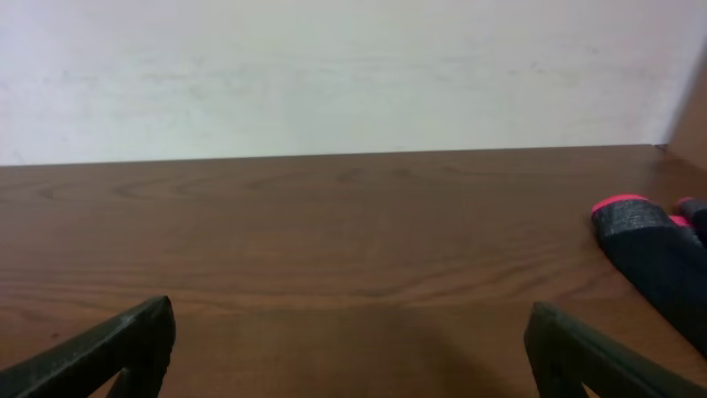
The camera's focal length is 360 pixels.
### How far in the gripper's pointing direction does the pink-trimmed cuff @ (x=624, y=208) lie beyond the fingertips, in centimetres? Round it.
roughly 26 cm

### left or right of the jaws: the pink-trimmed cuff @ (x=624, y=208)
right

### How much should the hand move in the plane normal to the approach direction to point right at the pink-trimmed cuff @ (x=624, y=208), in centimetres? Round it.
right by 28 cm and down by 9 cm

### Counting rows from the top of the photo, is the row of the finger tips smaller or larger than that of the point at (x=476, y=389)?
smaller

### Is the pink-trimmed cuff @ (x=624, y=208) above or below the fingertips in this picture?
above

